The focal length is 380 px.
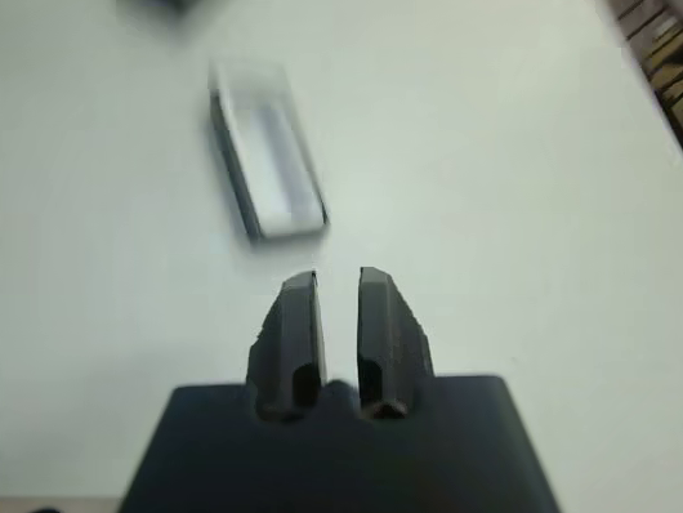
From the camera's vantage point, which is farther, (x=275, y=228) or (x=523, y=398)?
(x=523, y=398)

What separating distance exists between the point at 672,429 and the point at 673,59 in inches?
96.52

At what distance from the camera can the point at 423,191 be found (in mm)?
312

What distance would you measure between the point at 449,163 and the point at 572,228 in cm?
13.8

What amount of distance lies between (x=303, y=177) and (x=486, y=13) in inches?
13.64

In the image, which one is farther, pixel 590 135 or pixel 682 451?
pixel 590 135

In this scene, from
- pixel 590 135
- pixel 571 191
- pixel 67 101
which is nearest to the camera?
pixel 67 101

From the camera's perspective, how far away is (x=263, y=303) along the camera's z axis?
229mm

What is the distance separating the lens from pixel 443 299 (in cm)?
27.7

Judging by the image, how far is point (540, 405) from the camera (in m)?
0.267

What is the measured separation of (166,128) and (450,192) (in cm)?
21.4

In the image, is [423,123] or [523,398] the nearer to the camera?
[523,398]

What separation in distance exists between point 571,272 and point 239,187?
28.7cm

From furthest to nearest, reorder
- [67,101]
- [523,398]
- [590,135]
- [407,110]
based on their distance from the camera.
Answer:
[590,135] > [407,110] > [523,398] > [67,101]

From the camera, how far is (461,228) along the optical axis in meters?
0.311

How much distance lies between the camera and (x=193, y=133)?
258 mm

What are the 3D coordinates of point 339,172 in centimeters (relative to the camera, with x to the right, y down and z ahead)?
(-0.1, -6.2, 28.9)

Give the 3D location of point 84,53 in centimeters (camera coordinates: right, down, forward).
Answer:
(-16.0, -12.6, 25.1)

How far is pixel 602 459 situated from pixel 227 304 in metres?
0.288

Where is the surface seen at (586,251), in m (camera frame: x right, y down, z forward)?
(0.228, -0.004, 0.354)

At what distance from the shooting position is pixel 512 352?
0.278 m

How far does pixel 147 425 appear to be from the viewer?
0.183m

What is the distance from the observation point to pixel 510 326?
28.8 centimetres
